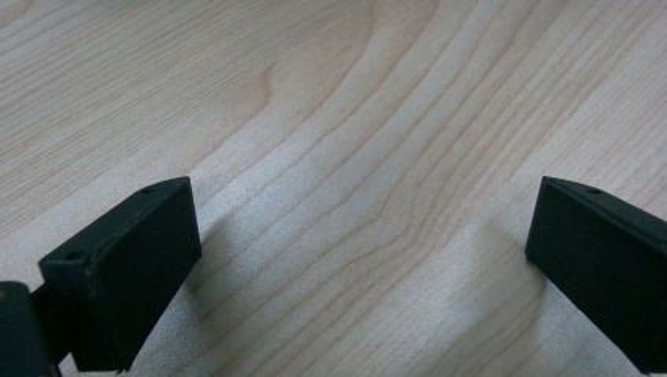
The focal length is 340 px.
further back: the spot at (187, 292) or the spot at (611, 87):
The spot at (611, 87)
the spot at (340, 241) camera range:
0.098 metres
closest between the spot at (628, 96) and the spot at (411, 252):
The spot at (411, 252)
